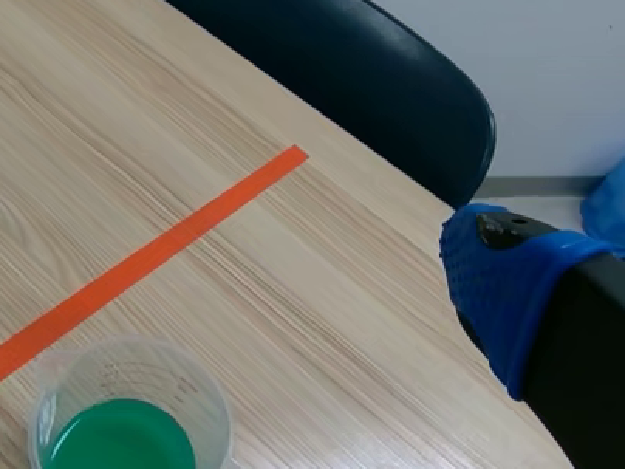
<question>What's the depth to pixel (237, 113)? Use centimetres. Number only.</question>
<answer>56.4</answer>
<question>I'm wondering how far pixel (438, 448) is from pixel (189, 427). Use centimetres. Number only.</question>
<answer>17.6</answer>
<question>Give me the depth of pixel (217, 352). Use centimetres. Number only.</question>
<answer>40.4</answer>
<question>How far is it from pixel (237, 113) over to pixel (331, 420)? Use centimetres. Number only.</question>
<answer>29.6</answer>
